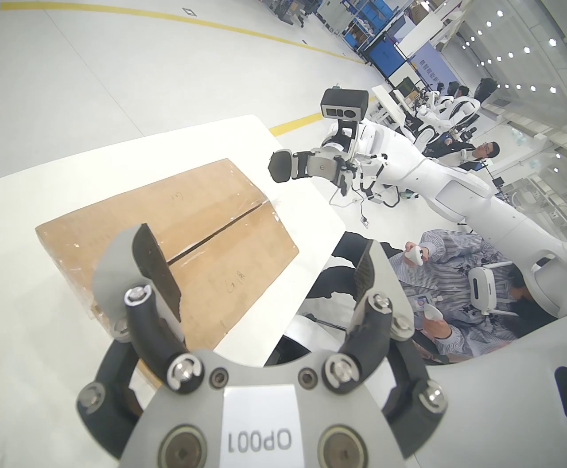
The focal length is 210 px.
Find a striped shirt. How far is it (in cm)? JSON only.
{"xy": [477, 333], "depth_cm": 67.4}
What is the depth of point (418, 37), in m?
5.251
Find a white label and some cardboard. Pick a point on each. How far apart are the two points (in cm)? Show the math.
White label: pixel (260, 431), depth: about 4.8 cm
Cardboard: pixel (211, 200), depth: about 35.6 cm
Gap in the image plane: about 13.7 cm
Depth gap = 35.6 - 4.8 = 30.8 cm
Straight-line distance = sqrt(gap in the image plane^2 + depth gap^2) = sqrt(13.7^2 + 30.8^2) = 33.7 cm
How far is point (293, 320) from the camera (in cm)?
89.5
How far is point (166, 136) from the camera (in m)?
0.557
